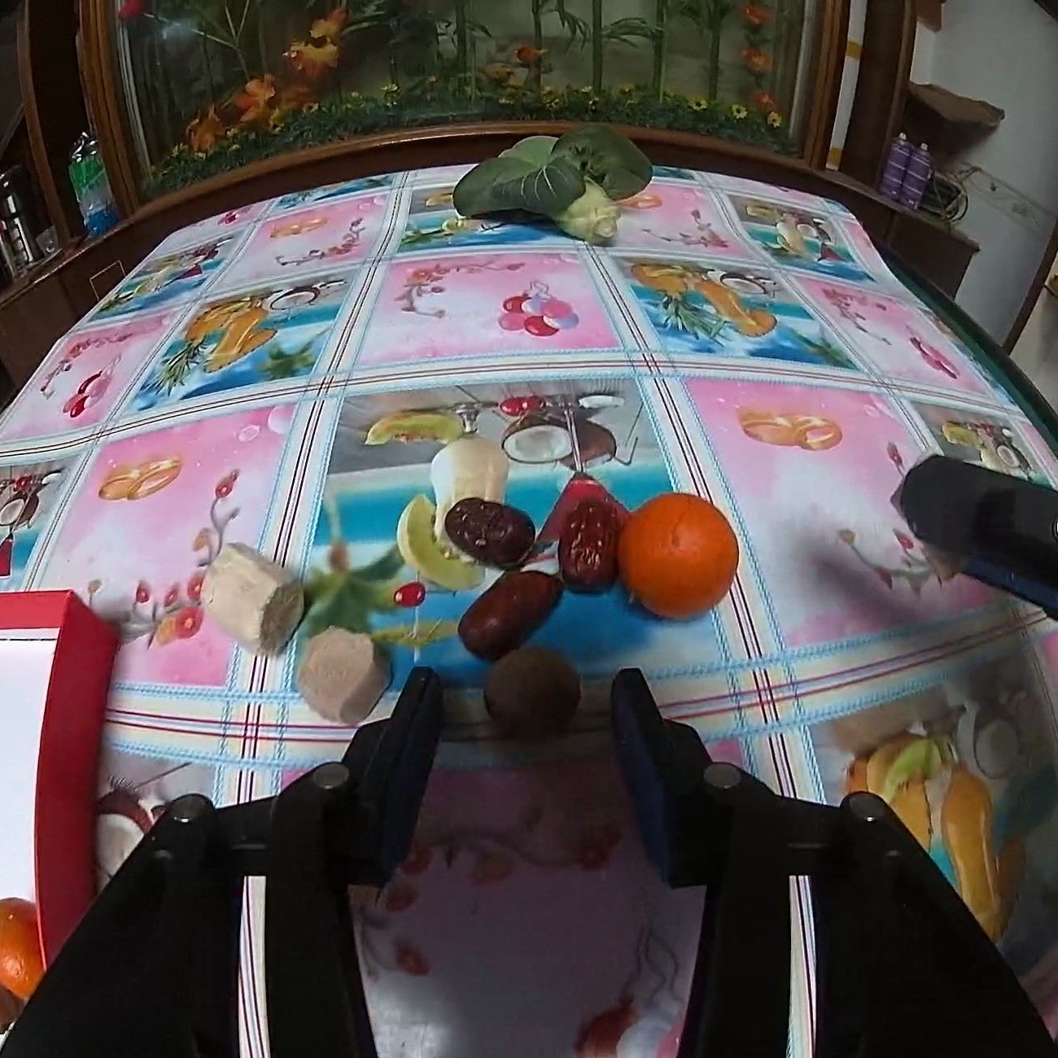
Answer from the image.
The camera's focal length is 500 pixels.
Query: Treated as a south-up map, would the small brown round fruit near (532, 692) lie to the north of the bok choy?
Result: Yes
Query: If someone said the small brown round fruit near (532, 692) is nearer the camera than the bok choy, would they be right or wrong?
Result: Right
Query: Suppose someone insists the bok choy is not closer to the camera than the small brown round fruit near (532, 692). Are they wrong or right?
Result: Right
